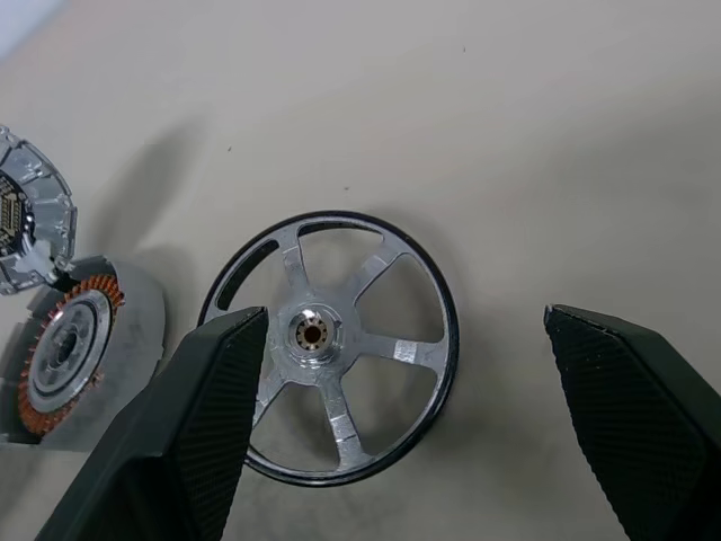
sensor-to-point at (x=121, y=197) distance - 0.274 m
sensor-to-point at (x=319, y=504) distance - 0.132 m
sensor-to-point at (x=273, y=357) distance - 0.126 m
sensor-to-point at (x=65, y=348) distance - 0.197 m
